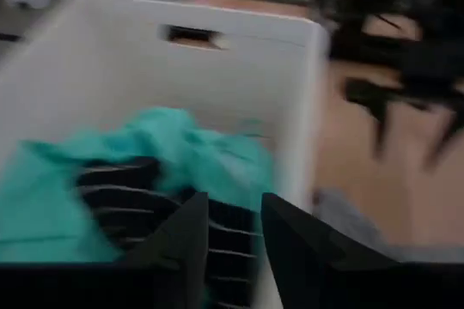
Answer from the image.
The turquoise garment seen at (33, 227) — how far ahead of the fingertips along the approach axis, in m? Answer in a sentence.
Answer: In the pointing direction, the distance still to close between the jaws and the turquoise garment seen at (33, 227) is 0.130 m.
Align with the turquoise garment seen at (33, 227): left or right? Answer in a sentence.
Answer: From the hand's current position, the turquoise garment seen at (33, 227) is to the left.
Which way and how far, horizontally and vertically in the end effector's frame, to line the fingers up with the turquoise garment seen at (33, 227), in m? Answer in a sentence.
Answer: Aligning the claw with the turquoise garment seen at (33, 227) in the gripper's own frame takes 0.182 m to the left and 0.099 m down.
